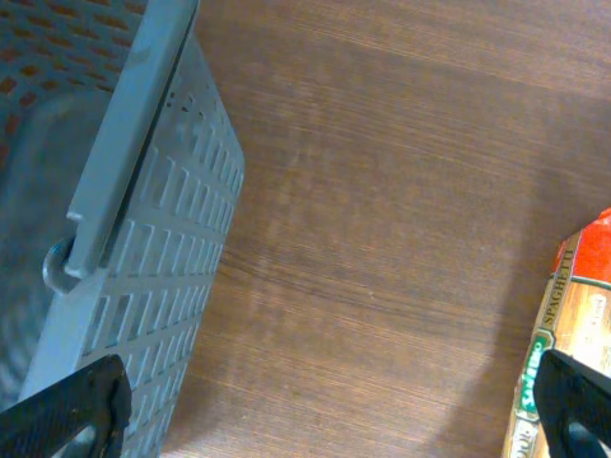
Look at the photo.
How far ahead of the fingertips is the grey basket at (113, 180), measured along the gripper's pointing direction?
About 65 millimeters
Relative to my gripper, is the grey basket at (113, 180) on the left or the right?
Left
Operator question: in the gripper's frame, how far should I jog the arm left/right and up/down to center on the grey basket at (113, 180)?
Left 76 millimeters; up 25 millimeters
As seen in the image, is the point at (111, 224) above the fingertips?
Yes
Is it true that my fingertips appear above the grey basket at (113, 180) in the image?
No
